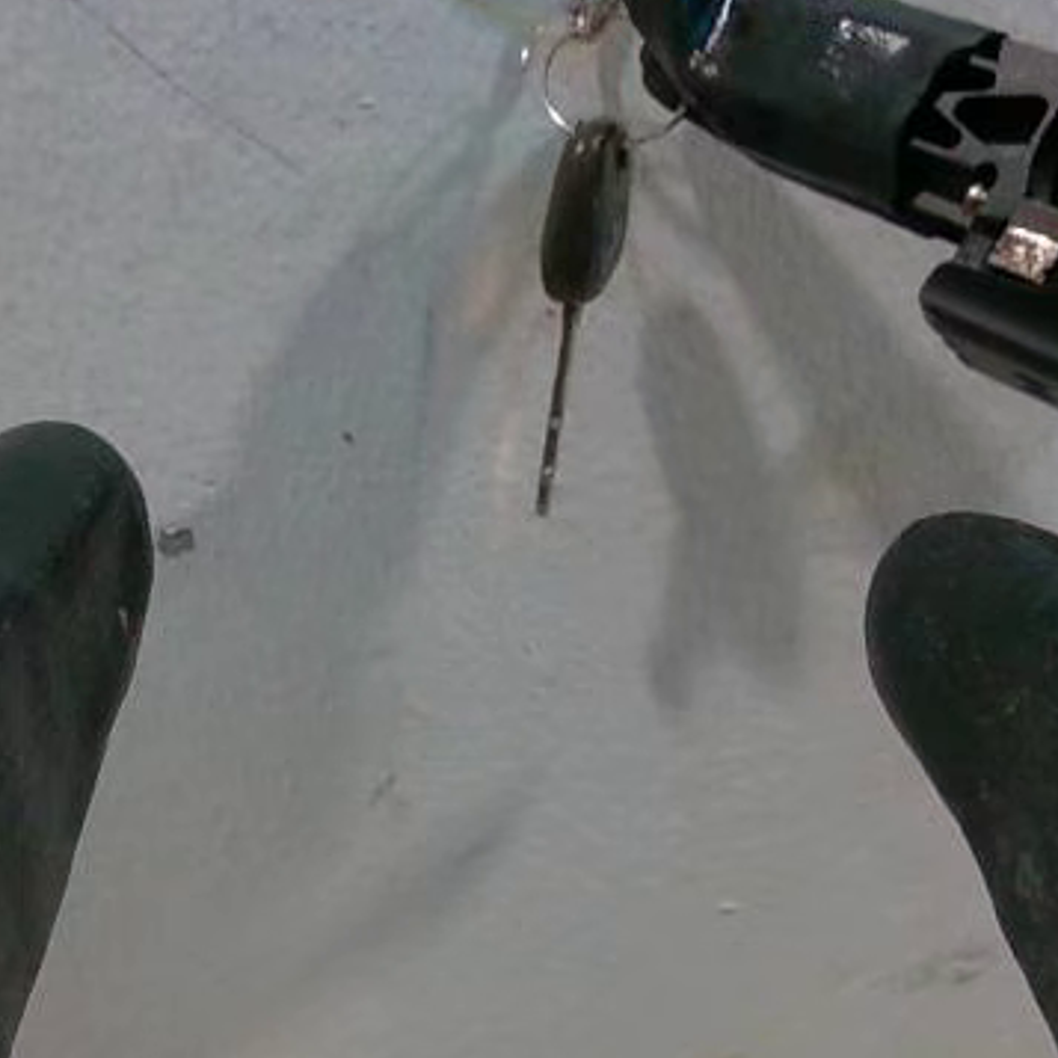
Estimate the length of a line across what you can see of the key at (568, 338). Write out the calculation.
Actual size ~ 9.0 cm
Endpoints: (544, 515), (600, 119)
Size in the image = sqrt((600 - 544)**2 + (515 - 119)**2) = 400 px
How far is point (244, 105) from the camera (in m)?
0.236
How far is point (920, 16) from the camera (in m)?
0.186
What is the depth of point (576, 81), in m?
0.246
